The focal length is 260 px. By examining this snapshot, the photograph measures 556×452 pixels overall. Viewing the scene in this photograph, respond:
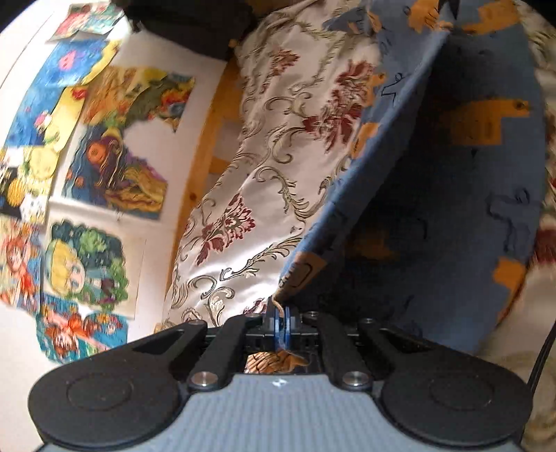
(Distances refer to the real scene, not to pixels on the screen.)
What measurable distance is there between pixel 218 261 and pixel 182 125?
20.50 inches

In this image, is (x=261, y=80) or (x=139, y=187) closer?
(x=261, y=80)

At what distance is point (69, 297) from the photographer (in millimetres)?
590

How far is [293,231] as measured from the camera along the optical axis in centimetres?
37.0

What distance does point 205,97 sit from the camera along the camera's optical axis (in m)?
0.71

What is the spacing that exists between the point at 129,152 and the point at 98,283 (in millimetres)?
406

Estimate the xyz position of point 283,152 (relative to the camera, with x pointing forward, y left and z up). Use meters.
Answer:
(0.409, 0.001, 0.153)

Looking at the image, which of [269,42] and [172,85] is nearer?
[269,42]

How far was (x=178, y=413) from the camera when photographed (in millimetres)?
46

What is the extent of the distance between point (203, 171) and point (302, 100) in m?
0.37

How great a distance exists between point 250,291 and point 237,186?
9.26 inches

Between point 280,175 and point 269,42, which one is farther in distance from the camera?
point 269,42

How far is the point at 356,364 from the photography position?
6.4cm

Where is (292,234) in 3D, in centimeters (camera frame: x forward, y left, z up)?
(36.8, -1.3, 1.5)

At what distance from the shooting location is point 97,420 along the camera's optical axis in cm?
3.5

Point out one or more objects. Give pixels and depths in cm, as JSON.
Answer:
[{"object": "floral bedspread", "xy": [278, 146], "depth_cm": 40.8}]

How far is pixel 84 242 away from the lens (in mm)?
610

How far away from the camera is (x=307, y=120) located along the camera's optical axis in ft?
1.32
